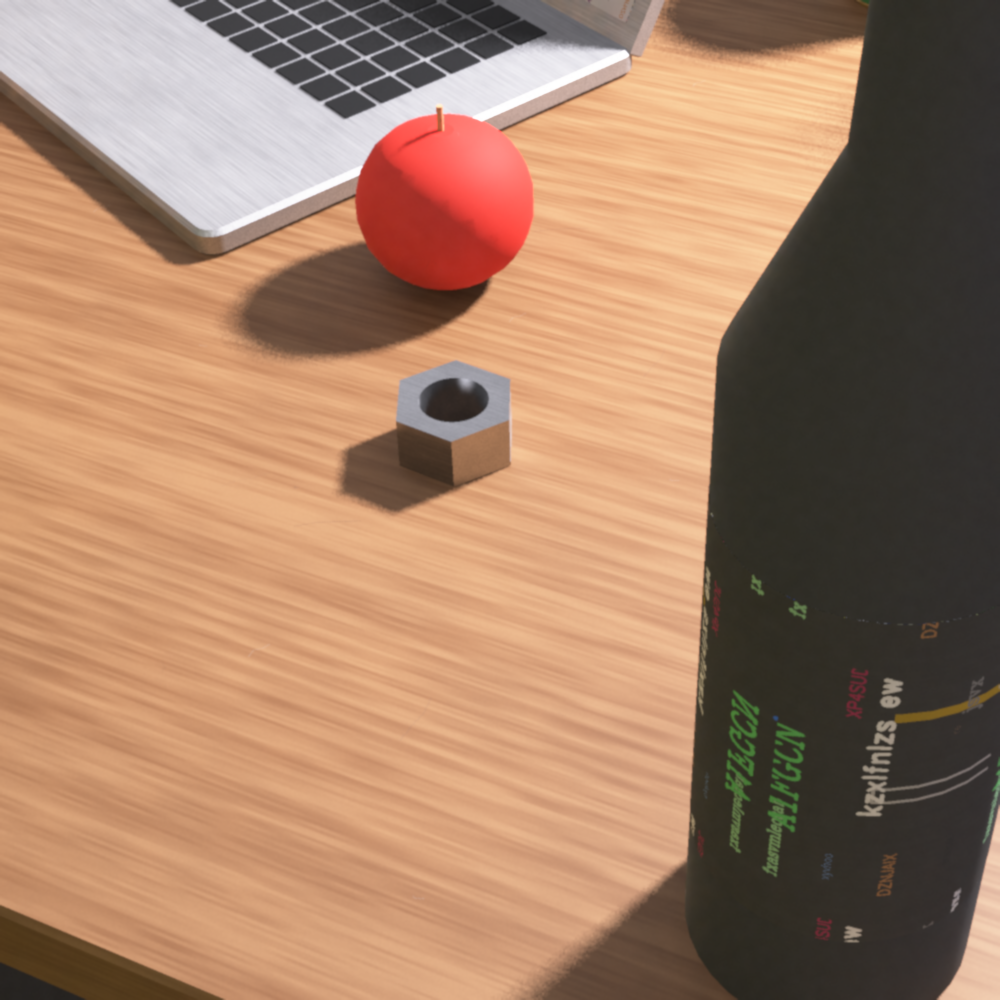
The 3D distance between point x=464, y=937 and the nut at x=454, y=422 comes to 8 in.
Point x=123, y=430 and point x=290, y=628 sit about 5 in from each other.
In the comparison between point x=624, y=925 and the nut at x=454, y=422, the closer to the camera is point x=624, y=925.
The camera is separated from point x=123, y=430 by 27 in.
Of point x=500, y=981 and point x=861, y=743, the more remote from the camera is point x=500, y=981.
